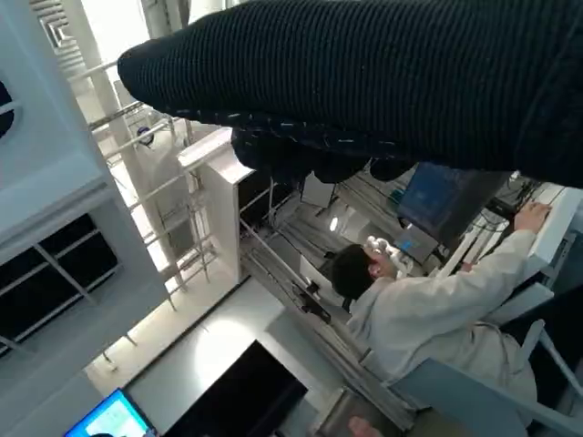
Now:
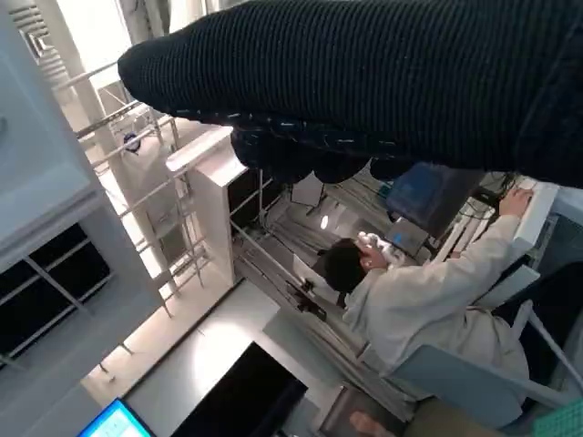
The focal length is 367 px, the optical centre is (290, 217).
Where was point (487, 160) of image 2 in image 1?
on the gripper
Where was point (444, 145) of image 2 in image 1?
on the gripper
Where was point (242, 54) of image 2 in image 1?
moved
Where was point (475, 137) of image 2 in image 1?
on the gripper
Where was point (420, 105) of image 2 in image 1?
on the gripper
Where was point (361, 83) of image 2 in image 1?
on the gripper
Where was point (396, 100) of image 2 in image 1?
on the gripper
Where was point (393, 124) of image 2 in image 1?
on the gripper
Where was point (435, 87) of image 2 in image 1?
on the gripper
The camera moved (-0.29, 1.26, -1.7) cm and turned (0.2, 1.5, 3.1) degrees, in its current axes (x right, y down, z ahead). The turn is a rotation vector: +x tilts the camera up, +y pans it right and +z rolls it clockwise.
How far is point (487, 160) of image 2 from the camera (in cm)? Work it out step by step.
Match in image 1: it moves with the camera, so can't triangulate
Estimated depth ≈ 5.9 cm
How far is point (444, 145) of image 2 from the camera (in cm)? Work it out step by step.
Match in image 1: it moves with the camera, so can't triangulate
Estimated depth ≈ 6.0 cm
